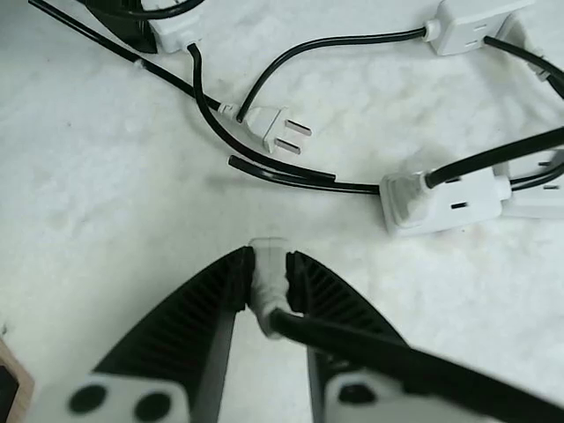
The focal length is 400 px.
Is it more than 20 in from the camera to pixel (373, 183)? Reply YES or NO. NO
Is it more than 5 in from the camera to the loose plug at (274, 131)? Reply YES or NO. YES
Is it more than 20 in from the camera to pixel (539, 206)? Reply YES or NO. NO
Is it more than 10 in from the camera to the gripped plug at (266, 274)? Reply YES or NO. NO
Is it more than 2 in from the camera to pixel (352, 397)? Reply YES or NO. YES
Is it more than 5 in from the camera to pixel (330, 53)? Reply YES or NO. YES
